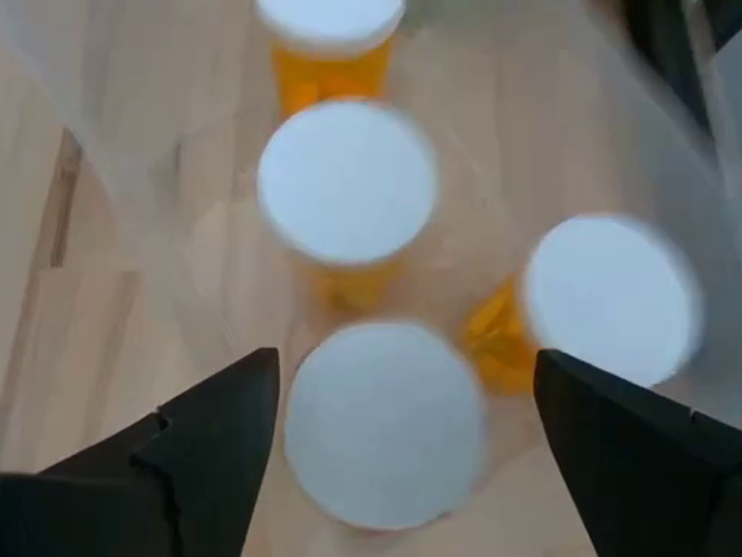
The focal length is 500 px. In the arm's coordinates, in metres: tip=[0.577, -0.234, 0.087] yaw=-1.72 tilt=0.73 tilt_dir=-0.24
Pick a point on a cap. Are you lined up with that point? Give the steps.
Cap: pixel (609, 294)
Going straight down, the gripper lands at: (413, 369)
Offset right in the image ~ 0.049 m
Offset up in the image ~ 0.018 m
Image right, in the arm's axes = (cos(yaw), sin(yaw)) = (cos(-1.72), sin(-1.72)) = (-0.149, -0.989)
Image up, in the arm's axes = (-sin(yaw), cos(yaw)) = (0.989, -0.149)
Move = offset right * image right + offset up * image up = 0.049 * (-0.149, -0.989) + 0.018 * (0.989, -0.149) = (0.011, -0.051) m
Target = tip + move = (0.577, -0.234) + (0.011, -0.051) = (0.588, -0.285) m
Distance to move = sqrt(0.011**2 + (-0.051)**2) = 0.052 m
Lined up (within 0.02 m)? 0.052 >= 0.02, so no
